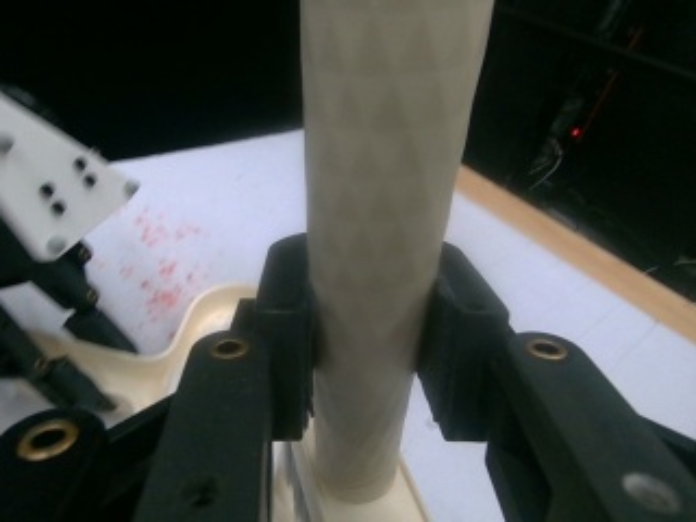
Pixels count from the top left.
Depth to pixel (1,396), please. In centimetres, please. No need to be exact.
About 23 cm.

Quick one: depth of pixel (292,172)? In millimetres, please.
Roughly 472 mm from the viewpoint.

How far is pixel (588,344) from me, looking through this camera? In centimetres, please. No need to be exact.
Somewhere near 36 cm.

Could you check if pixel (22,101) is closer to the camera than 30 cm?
yes

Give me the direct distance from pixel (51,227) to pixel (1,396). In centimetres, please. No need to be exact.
Straight line: 14 cm.

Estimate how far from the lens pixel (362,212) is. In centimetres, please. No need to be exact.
I'd estimate 7 cm.

